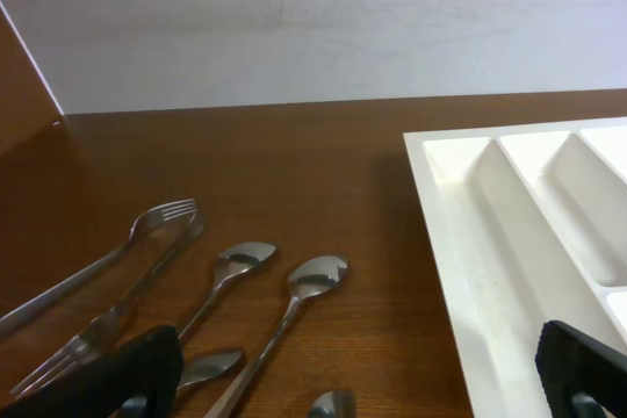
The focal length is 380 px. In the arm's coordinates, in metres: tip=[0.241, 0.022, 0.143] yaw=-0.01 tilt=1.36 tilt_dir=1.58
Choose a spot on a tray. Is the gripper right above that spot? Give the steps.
Tray: at (578, 208)
Going straight down, the gripper lands: below the image
Gap right in the image ≈ 0.202 m
Gap up in the image ≈ 0.235 m
Image right, in the arm's axes = (cos(yaw), sin(yaw)) = (cos(-0.01), sin(-0.01)) = (1.000, -0.010)
Image up, in the arm's axes = (-sin(yaw), cos(yaw)) = (0.010, 1.000)
Move = gap right · image right + gap up · image up = 0.202 · (1.000, -0.010) + 0.235 · (0.010, 1.000) = (0.204, 0.233) m
Target = tip + move = (0.241, 0.022) + (0.204, 0.233) = (0.445, 0.255) m
Distance to move = √(0.204² + 0.233²) = 0.310 m
Lined up (within 0.02 m)? 0.310 ≥ 0.02, so no
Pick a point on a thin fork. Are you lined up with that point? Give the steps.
Thin fork: at (94, 341)
Going straight down, the gripper lands: below the image
Gap right in the image ≈ -0.212 m
Gap up in the image ≈ 0.105 m
Image right, in the arm's axes = (cos(yaw), sin(yaw)) = (cos(-0.01), sin(-0.01)) = (1.000, -0.010)
Image up, in the arm's axes = (-sin(yaw), cos(yaw)) = (0.010, 1.000)
Move = gap right · image right + gap up · image up = -0.212 · (1.000, -0.010) + 0.105 · (0.010, 1.000) = (-0.211, 0.107) m
Target = tip + move = (0.241, 0.022) + (-0.211, 0.107) = (0.030, 0.129) m
Distance to move = √((-0.211)² + 0.107²) = 0.237 m
Lined up (within 0.02 m)? 0.237 ≥ 0.02, so no
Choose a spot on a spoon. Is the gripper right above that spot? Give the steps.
Spoon: at (318, 274)
Going straight down, the gripper lands: below the image
Gap right in the image ≈ -0.047 m
Gap up in the image ≈ 0.163 m
Image right, in the arm's axes = (cos(yaw), sin(yaw)) = (cos(-0.01), sin(-0.01)) = (1.000, -0.010)
Image up, in the arm's axes = (-sin(yaw), cos(yaw)) = (0.010, 1.000)
Move = gap right · image right + gap up · image up = -0.047 · (1.000, -0.010) + 0.163 · (0.010, 1.000) = (-0.045, 0.163) m
Target = tip + move = (0.241, 0.022) + (-0.045, 0.163) = (0.196, 0.185) m
Distance to move = √((-0.045)² + 0.163²) = 0.169 m
Lined up (within 0.02 m)? 0.169 ≥ 0.02, so no
